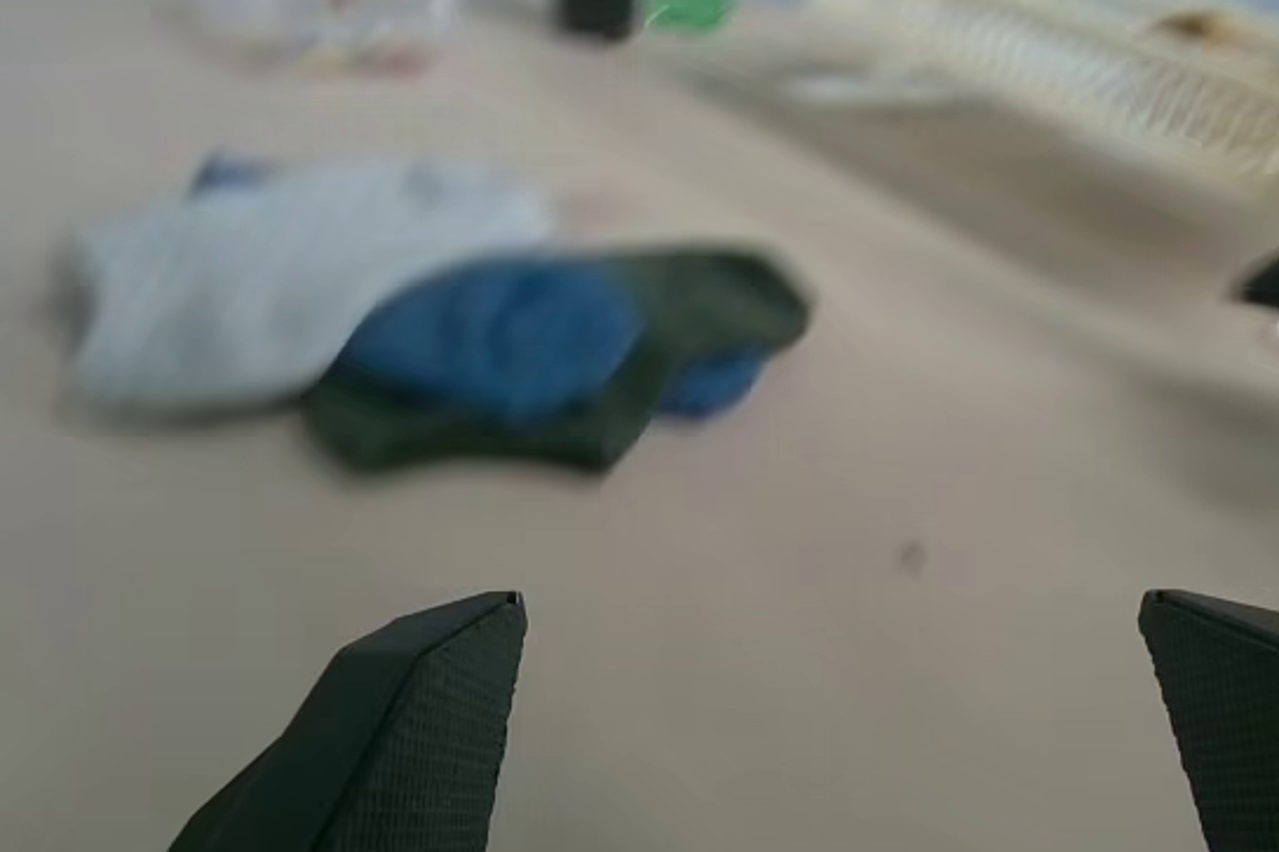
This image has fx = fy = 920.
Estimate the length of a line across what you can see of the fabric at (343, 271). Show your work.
Real span ≈ 14.9 cm
Edges: (88, 334), (549, 221)
Apparent span = √((549 - 88)² + (334 - 221)²) = 475 px
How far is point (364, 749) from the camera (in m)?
0.065
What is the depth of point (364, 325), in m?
0.250
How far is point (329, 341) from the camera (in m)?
0.243
